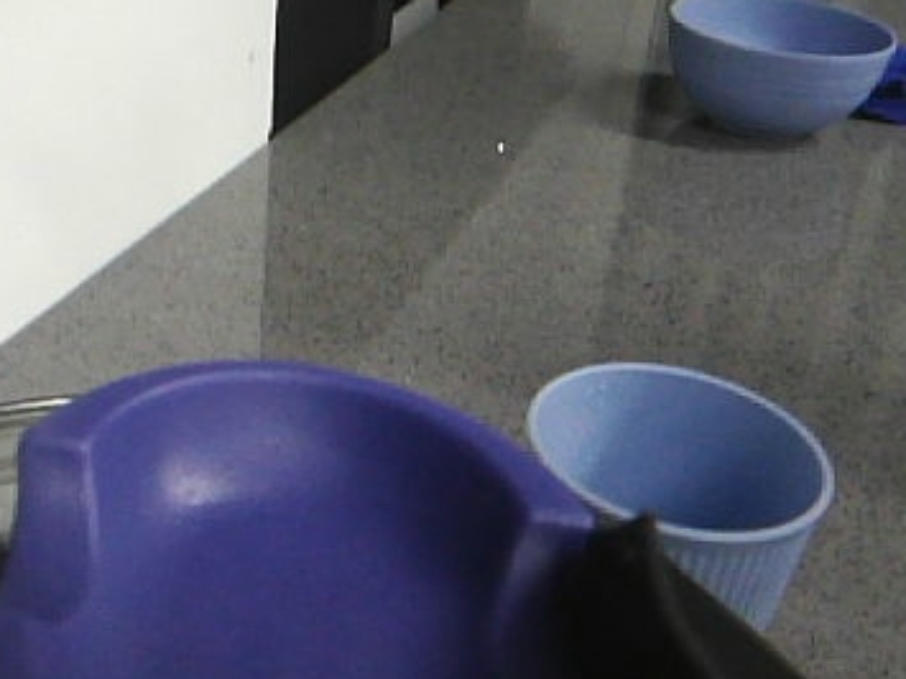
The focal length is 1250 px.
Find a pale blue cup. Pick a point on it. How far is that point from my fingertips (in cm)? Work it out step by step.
Where the fingertips would meet: pixel (292, 610), depth ≈ 11.6 cm
Pale blue cup: pixel (672, 445), depth ≈ 39.1 cm
Forward = object depth − fingertip depth = 39.1 − 11.6 = 27.5 cm
Right of the fingertips ≈ 11.7 cm
Down from the fingertips ≈ 2.7 cm
Total distance = √(forward² + right² + down²) = √(27.5² + 11.7² + 2.7²) = 30.0 cm
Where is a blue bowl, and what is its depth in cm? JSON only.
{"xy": [774, 62], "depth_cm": 79.8}
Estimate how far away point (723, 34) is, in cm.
90.0
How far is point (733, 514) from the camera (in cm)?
38.0
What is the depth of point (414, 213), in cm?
72.2
